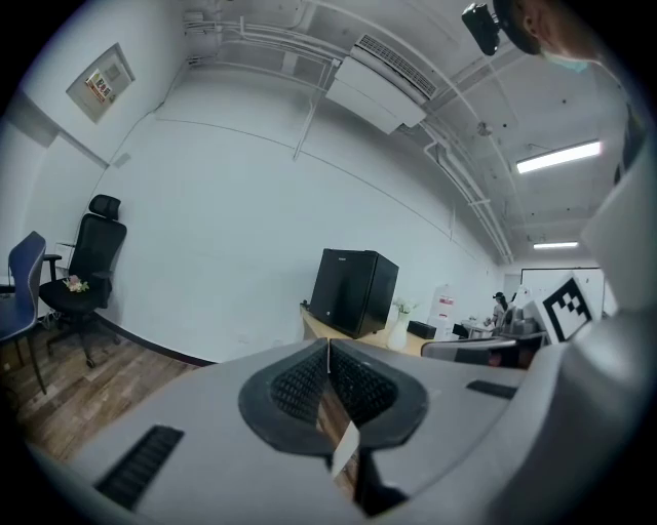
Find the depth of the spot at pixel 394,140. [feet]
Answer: The depth is 6 ft.
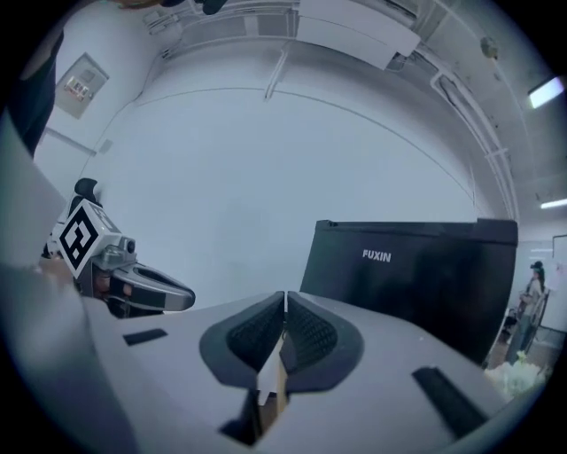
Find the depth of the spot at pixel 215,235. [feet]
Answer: The depth is 2 ft.
